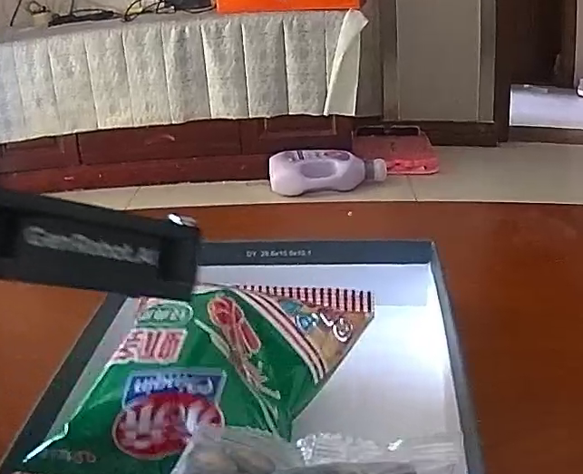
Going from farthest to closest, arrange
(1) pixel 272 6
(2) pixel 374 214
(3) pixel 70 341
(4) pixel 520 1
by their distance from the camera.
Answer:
(4) pixel 520 1, (1) pixel 272 6, (2) pixel 374 214, (3) pixel 70 341

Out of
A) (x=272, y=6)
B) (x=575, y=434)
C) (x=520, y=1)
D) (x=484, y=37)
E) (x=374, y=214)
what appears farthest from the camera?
(x=520, y=1)

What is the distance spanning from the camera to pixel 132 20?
196.1 centimetres

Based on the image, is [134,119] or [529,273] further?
[134,119]

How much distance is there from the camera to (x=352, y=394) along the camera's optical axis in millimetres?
310

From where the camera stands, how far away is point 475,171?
6.853 ft

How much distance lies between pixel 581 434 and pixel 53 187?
6.707 feet

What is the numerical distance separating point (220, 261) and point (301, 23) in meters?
1.553

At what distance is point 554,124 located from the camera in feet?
8.659

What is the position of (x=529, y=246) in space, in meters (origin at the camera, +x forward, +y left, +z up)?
(0.462, -0.172, -0.003)

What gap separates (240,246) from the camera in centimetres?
39.2

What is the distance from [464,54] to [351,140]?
609 mm

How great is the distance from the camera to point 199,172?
2.056 m

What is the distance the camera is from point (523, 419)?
29.0cm

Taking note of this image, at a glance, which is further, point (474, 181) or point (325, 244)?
point (474, 181)

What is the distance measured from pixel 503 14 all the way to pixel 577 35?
1.491 m

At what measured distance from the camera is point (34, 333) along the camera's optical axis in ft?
1.272

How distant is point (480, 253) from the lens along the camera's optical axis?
0.455 m

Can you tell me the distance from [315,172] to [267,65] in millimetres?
343

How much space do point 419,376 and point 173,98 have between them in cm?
174.8

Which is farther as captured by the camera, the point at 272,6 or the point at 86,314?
the point at 272,6

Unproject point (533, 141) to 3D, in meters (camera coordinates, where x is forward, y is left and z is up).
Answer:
(2.411, -0.915, 0.381)

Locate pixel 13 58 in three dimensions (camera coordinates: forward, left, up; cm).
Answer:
(188.6, 84.3, 57.4)
